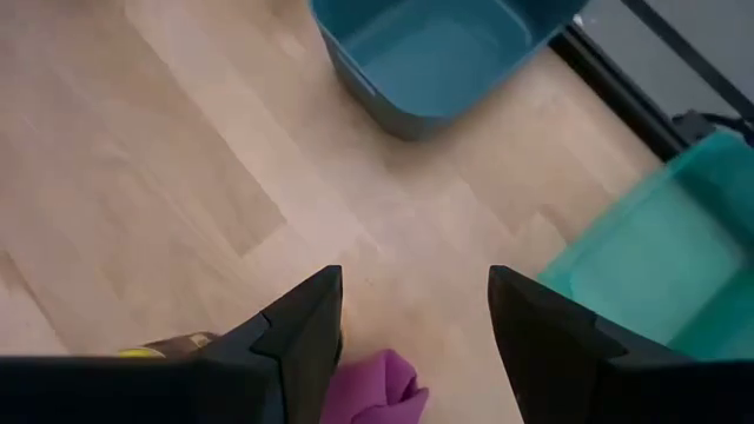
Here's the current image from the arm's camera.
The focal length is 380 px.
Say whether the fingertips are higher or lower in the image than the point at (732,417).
higher
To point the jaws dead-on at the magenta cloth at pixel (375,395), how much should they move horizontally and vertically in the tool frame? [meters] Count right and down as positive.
[-0.014, 0.142]
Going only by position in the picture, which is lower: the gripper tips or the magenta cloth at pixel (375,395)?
the magenta cloth at pixel (375,395)
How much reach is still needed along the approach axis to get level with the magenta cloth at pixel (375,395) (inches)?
3.7
